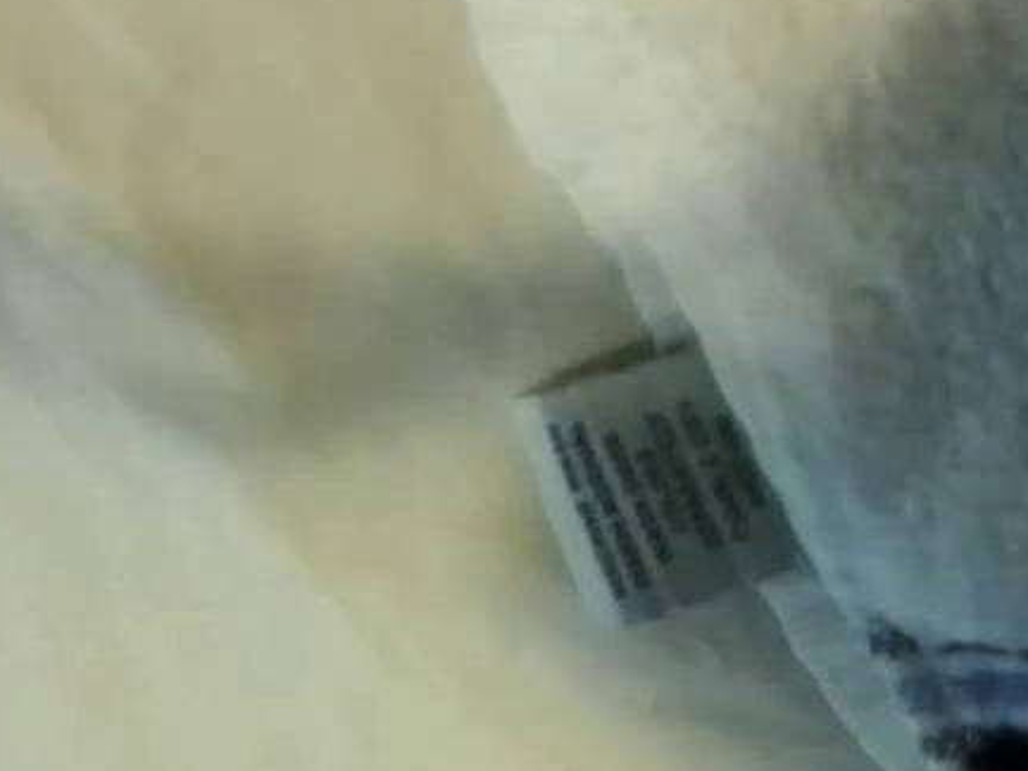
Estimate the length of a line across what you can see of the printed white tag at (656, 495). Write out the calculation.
Actual size: about 2.6 cm
Edge pixels: (595, 357), (705, 605)
Size in pixels = sqrt((705 - 595)^2 + (605 - 357)^2) = 271 px
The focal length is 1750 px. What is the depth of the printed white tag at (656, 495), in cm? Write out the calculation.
Depth = focal length * actual size / size in pixels = 1750 * 2.6 / 271 = 16.8 cm
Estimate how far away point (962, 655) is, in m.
0.154
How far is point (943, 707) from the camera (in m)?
0.160
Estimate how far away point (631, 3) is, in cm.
12.6
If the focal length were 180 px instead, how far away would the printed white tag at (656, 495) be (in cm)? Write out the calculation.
Depth = focal length * actual size / size in pixels = 180 * 2.6 / 271 = 1.7 cm
